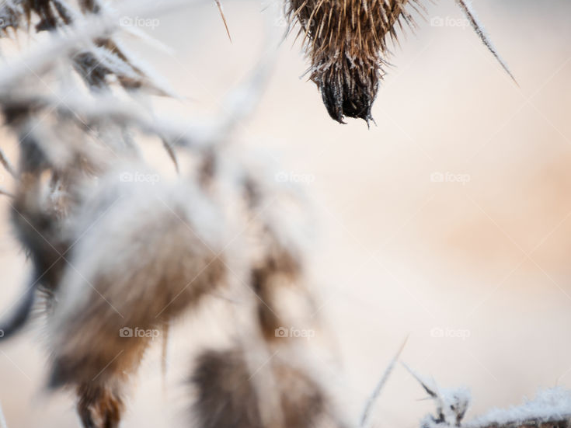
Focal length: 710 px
how far away is the spiky seed pod seen at x=130, y=289 from the camera in this shot
Use cm.
=> That's 7 cm.
